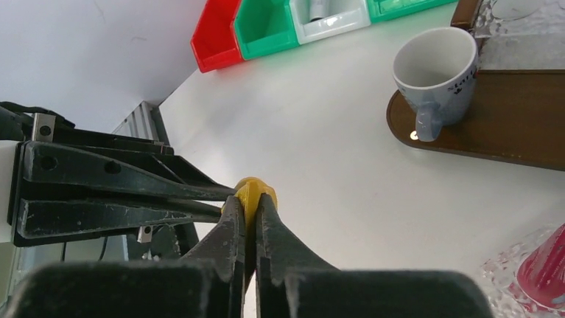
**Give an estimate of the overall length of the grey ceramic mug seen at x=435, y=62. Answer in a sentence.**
I'd put the grey ceramic mug seen at x=435, y=62 at 95 millimetres.

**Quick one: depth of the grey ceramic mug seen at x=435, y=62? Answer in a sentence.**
The grey ceramic mug seen at x=435, y=62 sits about 309 millimetres away.

